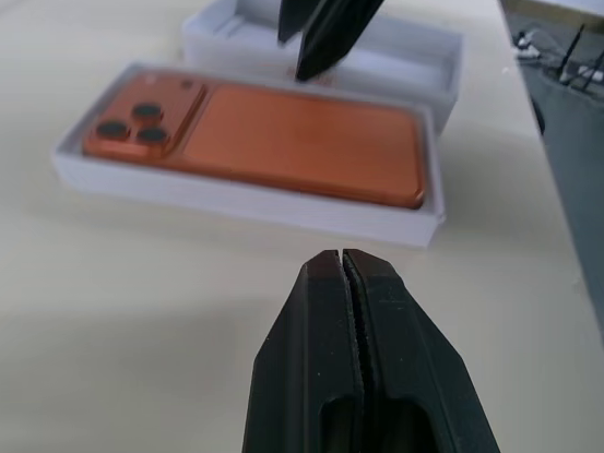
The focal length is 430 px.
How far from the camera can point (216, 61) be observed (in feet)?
0.873

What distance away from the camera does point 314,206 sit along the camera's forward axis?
185 mm

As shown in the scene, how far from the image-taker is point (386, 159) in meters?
0.202

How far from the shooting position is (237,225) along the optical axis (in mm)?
187

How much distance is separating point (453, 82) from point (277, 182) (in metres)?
0.163

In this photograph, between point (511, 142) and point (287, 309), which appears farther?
point (511, 142)

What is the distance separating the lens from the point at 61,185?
192 mm

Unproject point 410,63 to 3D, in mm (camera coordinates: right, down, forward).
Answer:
(77, -117, 308)

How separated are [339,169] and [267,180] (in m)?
0.033

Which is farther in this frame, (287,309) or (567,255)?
(567,255)

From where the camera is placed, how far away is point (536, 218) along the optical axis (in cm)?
21.5

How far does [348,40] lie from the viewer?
22.6 cm

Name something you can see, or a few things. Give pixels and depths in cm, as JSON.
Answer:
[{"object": "shallow white box", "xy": [245, 195], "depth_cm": 18.6}]

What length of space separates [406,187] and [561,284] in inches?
3.17

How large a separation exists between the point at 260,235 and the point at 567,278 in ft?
0.452

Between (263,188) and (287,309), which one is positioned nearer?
(287,309)

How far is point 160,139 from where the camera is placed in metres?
0.190

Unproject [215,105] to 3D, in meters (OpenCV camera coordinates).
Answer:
(-0.044, -0.061, 0.218)
